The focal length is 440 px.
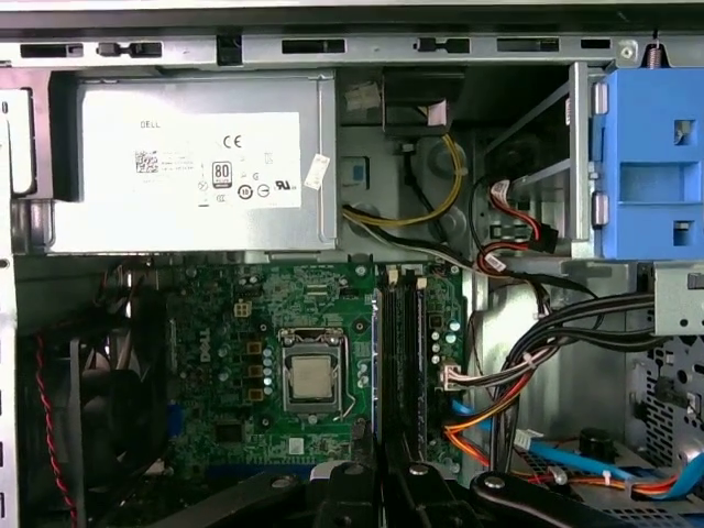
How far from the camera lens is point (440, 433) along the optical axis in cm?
33.0

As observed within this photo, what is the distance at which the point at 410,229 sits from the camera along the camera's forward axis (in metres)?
0.345

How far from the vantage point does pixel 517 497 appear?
3.56 inches

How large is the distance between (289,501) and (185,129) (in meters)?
0.162

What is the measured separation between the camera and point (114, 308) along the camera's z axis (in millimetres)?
269

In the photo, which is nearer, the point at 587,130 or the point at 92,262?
the point at 587,130

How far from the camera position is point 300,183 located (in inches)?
7.70

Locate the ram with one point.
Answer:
(374, 364)

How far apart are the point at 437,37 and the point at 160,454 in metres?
0.284

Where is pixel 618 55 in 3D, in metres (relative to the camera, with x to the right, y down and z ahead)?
(0.115, -0.092, 0.185)

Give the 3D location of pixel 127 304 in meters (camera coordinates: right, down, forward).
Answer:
(-0.143, 0.022, 0.278)

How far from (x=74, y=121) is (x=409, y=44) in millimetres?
153

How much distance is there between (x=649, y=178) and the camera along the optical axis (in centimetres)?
18.7

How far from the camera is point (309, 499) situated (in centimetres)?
9.9

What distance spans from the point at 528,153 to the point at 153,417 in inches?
11.31

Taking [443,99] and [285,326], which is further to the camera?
[285,326]

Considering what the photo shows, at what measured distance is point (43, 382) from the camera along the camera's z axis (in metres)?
0.194

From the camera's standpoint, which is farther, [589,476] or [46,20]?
[589,476]
